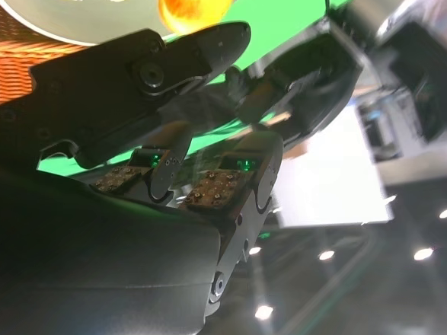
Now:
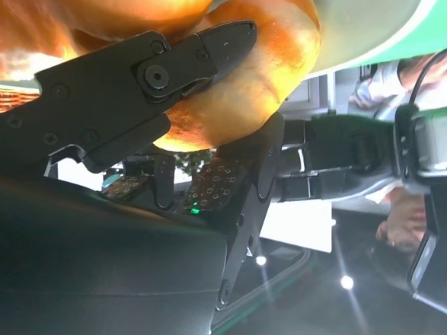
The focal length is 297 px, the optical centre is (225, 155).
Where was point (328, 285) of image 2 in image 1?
[403, 262]
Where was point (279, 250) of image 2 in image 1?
[342, 241]
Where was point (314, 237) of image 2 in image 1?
[370, 211]
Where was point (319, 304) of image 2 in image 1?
[399, 284]
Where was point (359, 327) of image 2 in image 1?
out of view
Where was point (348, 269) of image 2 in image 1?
[420, 240]
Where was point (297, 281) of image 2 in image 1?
[368, 266]
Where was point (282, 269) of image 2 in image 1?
[350, 258]
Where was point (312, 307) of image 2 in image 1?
[392, 288]
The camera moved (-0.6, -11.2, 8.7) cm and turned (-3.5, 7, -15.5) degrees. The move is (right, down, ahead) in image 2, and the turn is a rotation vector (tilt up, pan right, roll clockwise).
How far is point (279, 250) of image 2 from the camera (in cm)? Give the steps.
Match in image 1: (342, 241)
Lens distortion: small
With the camera's turn undone = (342, 241) rotated by (3.5, -7, 15.5) degrees = (278, 241)
Parallax in y = 241 - 250 = -9 px, too small to triangulate
Depth by eye ≈ 443.3 cm
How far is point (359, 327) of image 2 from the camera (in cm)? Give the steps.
Match in image 1: out of view, so can't triangulate
Depth by eye ≈ 293.0 cm
